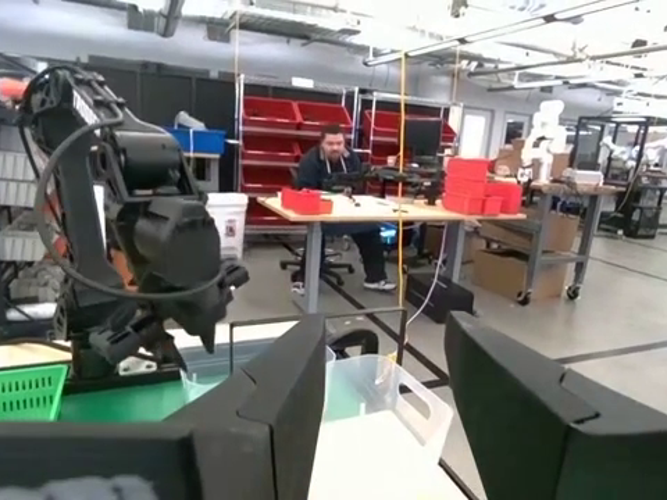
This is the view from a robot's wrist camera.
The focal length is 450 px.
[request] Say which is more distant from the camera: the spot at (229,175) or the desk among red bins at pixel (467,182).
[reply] the spot at (229,175)
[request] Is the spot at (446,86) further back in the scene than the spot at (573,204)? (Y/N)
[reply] Y
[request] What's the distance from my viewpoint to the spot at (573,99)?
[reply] 5.17 meters
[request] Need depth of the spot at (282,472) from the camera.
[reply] 0.06 meters
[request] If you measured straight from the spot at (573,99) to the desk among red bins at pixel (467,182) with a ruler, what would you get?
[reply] 3.32 meters
